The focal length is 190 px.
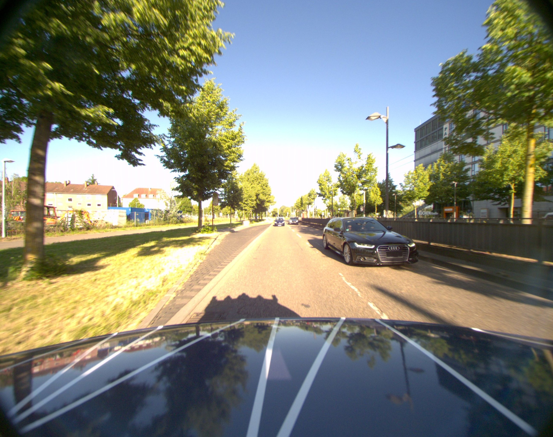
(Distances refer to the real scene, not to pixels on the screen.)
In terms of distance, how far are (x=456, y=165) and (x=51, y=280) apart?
43960 millimetres

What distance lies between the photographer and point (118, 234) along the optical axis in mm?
16715

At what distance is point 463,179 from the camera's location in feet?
102

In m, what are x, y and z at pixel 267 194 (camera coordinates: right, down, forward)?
(-2.78, -6.84, 51.64)

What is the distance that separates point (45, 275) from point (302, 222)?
3623cm

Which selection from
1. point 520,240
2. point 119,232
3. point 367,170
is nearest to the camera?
point 520,240

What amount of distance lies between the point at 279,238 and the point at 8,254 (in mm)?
12715

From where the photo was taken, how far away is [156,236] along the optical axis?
13593 millimetres

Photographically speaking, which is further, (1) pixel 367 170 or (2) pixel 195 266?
(1) pixel 367 170

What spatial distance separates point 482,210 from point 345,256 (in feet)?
169

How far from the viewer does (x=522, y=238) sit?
4215 mm

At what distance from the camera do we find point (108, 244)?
10.1 meters

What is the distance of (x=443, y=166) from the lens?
3416cm

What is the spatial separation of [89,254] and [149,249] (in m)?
2.07

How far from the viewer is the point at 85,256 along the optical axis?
24.8ft

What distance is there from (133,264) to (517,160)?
23.1 metres

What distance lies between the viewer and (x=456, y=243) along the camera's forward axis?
5721 millimetres

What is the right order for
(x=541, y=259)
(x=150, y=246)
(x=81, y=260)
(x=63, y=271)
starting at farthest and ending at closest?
(x=150, y=246) → (x=81, y=260) → (x=63, y=271) → (x=541, y=259)

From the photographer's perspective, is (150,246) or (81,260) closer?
(81,260)

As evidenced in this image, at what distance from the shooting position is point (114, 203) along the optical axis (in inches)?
2917

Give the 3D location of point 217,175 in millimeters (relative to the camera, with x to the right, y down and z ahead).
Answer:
(-4184, -3167, 13606)

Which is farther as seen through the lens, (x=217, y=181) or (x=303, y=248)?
(x=217, y=181)

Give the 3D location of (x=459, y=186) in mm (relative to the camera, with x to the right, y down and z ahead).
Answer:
(29100, -5417, 31086)
